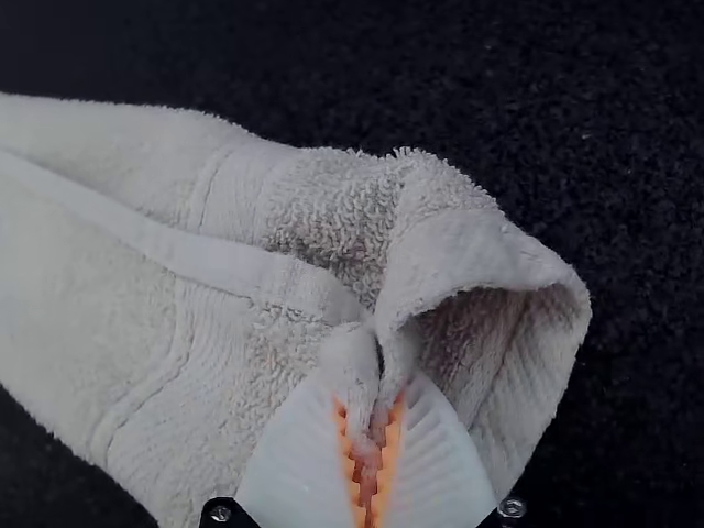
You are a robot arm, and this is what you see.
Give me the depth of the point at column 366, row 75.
It's 15.1 centimetres away.

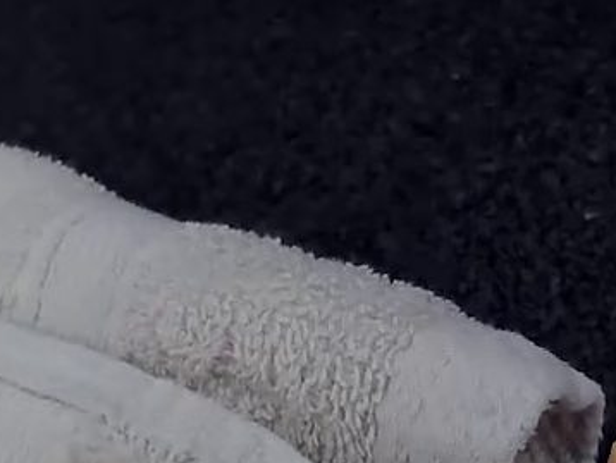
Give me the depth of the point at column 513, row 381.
It's 10.4 centimetres away.

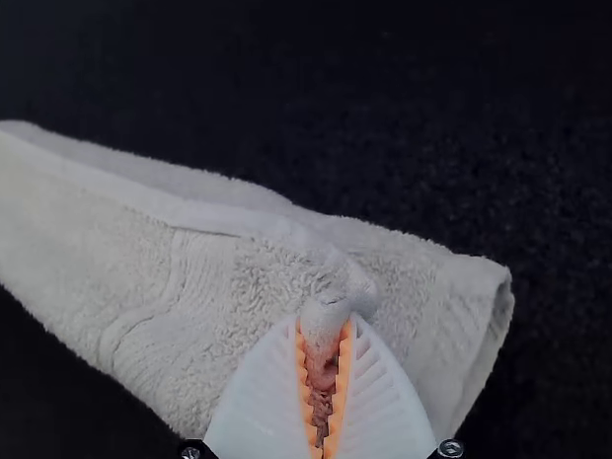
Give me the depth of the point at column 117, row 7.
It's 37.9 centimetres away.

